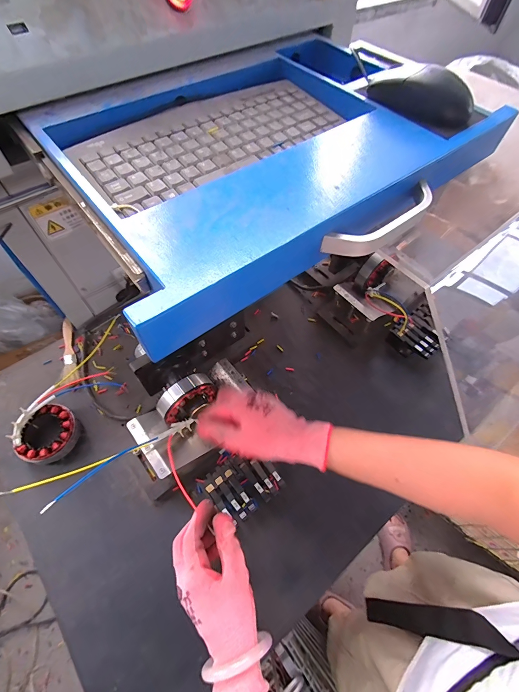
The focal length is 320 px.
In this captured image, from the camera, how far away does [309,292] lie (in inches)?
27.17

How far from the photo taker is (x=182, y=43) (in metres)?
0.370

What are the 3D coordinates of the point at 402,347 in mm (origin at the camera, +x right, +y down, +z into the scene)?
(270, 2, 610)

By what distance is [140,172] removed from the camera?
1.035 feet

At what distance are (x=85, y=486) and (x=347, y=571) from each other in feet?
3.310

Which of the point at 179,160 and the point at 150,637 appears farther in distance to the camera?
the point at 150,637

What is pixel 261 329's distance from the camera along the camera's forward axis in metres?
0.640

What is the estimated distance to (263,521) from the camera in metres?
0.466

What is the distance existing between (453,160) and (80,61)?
470 mm

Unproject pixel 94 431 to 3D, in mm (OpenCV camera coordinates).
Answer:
(-273, 141, 534)

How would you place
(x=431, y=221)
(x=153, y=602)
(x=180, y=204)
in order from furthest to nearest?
1. (x=431, y=221)
2. (x=153, y=602)
3. (x=180, y=204)

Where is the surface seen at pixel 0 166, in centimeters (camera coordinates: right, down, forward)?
(-27.4, -19.0, 34.2)

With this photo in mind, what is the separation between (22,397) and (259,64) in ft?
2.060

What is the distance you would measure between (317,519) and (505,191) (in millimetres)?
1402

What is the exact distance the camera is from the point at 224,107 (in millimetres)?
379

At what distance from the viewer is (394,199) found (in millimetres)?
332

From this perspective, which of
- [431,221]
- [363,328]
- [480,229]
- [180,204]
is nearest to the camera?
[180,204]

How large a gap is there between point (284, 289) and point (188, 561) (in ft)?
1.706

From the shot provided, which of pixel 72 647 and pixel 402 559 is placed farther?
pixel 402 559

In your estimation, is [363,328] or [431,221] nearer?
[363,328]

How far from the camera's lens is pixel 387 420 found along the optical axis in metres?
0.561

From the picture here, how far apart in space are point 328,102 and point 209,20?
0.165 meters

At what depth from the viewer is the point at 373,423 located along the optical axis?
1.830 ft
